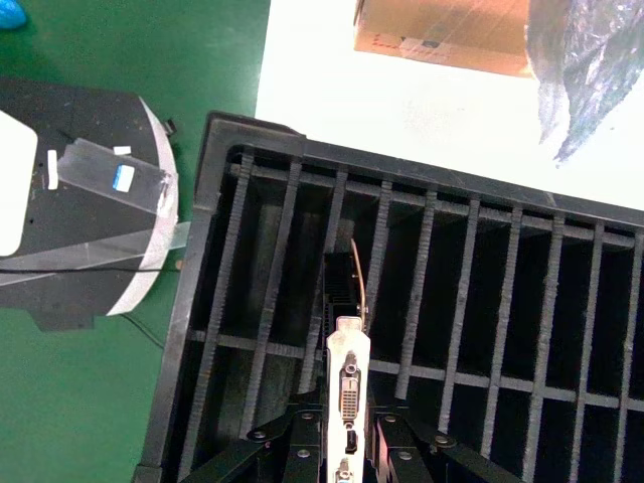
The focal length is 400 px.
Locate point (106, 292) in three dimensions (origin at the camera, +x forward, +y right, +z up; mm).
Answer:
(850, -473, -105)

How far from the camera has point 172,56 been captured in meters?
1.128

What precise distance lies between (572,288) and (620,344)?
6.1 centimetres

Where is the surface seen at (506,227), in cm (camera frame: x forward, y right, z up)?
(33.4, 15.5, 1.4)

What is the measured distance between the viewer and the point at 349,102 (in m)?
0.469

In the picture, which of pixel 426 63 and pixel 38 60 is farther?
pixel 38 60

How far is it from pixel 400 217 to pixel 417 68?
0.233 meters

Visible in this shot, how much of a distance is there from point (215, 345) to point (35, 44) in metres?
1.248

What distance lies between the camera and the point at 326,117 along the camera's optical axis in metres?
0.465

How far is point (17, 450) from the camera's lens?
1.031m

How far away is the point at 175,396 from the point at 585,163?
0.526 metres

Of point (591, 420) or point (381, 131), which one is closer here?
point (591, 420)

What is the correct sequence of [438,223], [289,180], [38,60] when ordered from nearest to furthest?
[289,180]
[438,223]
[38,60]

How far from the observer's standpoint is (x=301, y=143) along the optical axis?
0.298 m

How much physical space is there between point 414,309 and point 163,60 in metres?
1.129

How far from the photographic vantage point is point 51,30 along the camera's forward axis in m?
1.098

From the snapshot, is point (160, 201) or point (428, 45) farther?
point (160, 201)

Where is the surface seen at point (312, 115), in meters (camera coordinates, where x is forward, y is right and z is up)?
(0.463, -0.014, 0.151)

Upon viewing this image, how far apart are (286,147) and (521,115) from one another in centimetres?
34.8

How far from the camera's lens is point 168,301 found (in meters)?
1.095

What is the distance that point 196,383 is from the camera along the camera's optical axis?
29.1cm

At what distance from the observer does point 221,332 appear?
305 millimetres

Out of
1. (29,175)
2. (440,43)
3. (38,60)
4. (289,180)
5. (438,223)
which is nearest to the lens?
(289,180)
